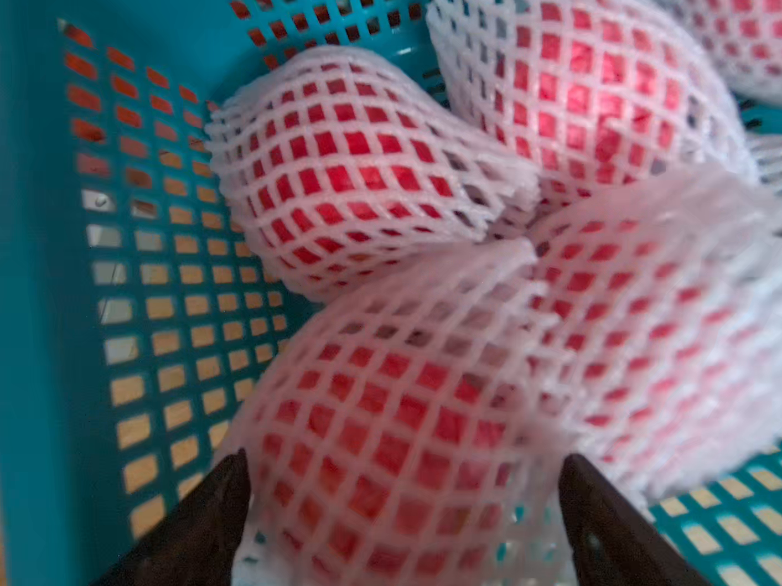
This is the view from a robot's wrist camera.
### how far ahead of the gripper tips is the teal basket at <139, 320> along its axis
38 millimetres.

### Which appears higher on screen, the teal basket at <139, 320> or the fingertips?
The teal basket at <139, 320>.

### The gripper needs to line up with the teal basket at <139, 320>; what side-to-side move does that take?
87 millimetres left.

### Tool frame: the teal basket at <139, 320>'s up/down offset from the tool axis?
17 millimetres up.

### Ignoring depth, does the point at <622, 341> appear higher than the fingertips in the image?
Yes.

